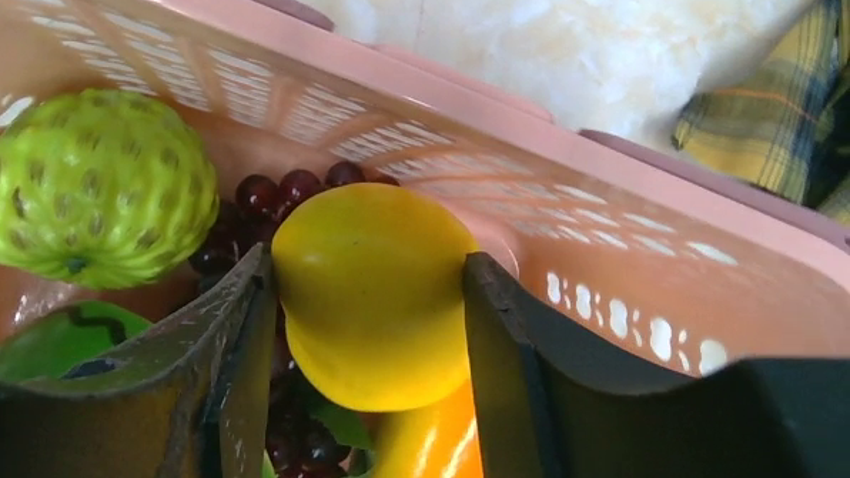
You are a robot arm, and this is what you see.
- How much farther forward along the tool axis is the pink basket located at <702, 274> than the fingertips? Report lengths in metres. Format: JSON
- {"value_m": 0.008}
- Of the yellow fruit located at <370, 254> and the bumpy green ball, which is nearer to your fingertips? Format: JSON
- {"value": "yellow fruit"}
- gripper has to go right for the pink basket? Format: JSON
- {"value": true}
